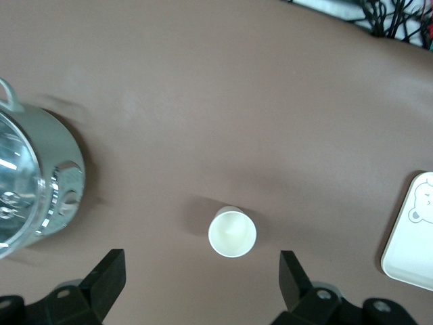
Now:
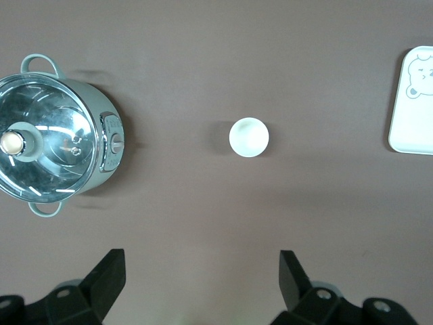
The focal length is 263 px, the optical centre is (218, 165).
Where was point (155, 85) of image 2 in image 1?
[137, 137]
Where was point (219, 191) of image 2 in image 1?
[182, 275]
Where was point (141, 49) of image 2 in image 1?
[131, 92]
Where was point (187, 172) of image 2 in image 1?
[149, 245]
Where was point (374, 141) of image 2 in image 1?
[365, 257]
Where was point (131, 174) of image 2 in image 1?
[81, 232]
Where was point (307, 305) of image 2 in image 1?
on the gripper
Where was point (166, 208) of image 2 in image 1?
hidden
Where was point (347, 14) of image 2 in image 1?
[366, 118]
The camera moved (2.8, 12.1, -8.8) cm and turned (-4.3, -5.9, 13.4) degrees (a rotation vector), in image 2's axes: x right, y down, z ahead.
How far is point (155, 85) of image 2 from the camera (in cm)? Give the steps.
Match in image 1: (137, 137)
Lens distortion: small
With the camera's turn undone = (137, 137) rotated by (4.3, 5.9, -13.4) degrees = (159, 134)
Parallax in y = 134 - 85 = 49 px
Pixels from centre = 134 - 165 = -31 px
Depth = (focal length · move down - pixels from centre · move ahead) / parallax = (263 · 12.1 - (-31) · (-8.8)) / 49 = (3182.3 - 272.8) / 49 = 2909.5 / 49 = 59.4 cm
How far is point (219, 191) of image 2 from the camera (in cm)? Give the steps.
Match in image 1: (182, 275)
Lens distortion: small
With the camera's turn undone = (182, 275) rotated by (4.3, 5.9, -13.4) degrees = (233, 254)
Parallax in y = 254 - 191 = 63 px
Pixels from centre = 254 - 165 = 89 px
Depth = (focal length · move down - pixels from centre · move ahead) / parallax = (263 · 12.1 - 89 · (-8.8)) / 63 = (3182.3 - (-783.2)) / 63 = 3965.5 / 63 = 62.9 cm
